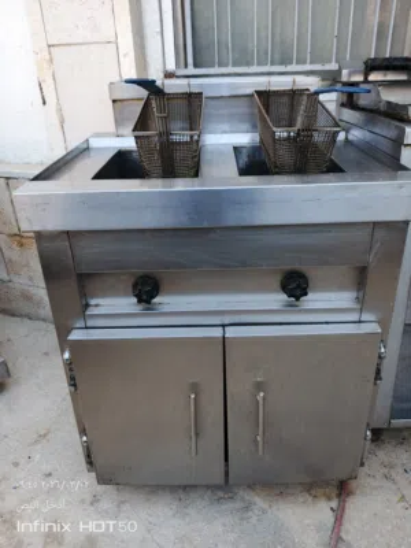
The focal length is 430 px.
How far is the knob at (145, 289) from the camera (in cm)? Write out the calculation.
Edge pixels: (146, 273), (146, 304)
Physical size ≈ 7.7 cm
Size in pixels = 304 − 273 = 31 px
Distance from the camera = focal length × physical size ÷ size in pixels = 430 × 7.7 ÷ 31 = 106.8 cm
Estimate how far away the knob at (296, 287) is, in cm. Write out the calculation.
Edge pixels: (296, 269), (296, 301)
Physical size ≈ 7.9 cm
Size in pixels = 301 − 269 = 32 px
Distance from the camera = focal length × physical size ÷ size in pixels = 430 × 7.9 ÷ 32 = 106.2 cm
